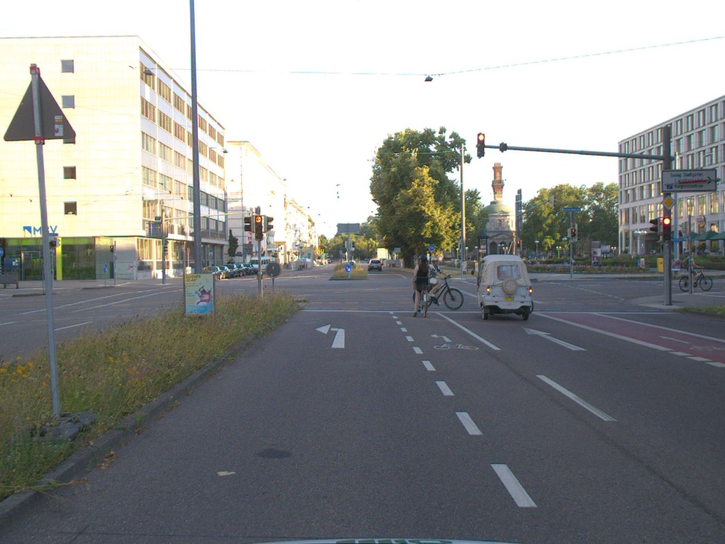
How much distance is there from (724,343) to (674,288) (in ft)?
78.9

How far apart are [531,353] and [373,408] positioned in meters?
5.71

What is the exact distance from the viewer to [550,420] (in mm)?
7283

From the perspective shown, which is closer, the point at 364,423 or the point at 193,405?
the point at 364,423

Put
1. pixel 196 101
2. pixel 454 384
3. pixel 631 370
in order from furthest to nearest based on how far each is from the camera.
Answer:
pixel 196 101
pixel 631 370
pixel 454 384

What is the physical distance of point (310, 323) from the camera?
17965 millimetres

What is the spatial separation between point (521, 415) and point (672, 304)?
71.0ft

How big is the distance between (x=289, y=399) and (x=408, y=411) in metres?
1.45

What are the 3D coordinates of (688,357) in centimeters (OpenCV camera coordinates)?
(540, 134, 1217)

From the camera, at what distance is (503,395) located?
8.55 meters

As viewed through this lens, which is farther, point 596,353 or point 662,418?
point 596,353

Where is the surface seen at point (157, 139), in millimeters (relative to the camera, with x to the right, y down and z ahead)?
(-22166, -13642, 78814)

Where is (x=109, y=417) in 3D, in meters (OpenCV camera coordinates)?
(-2.11, 1.15, 6.10)

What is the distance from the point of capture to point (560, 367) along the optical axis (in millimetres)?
10948

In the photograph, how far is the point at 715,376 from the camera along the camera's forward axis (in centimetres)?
1001

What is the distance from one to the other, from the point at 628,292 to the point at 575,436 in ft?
98.4

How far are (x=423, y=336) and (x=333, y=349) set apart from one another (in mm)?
3102

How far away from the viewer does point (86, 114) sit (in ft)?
234

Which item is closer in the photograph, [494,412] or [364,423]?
[364,423]

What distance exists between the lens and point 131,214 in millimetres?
71651

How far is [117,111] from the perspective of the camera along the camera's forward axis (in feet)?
234

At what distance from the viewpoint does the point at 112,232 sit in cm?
7167

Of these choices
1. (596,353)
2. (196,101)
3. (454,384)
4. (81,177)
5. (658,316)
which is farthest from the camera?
(81,177)
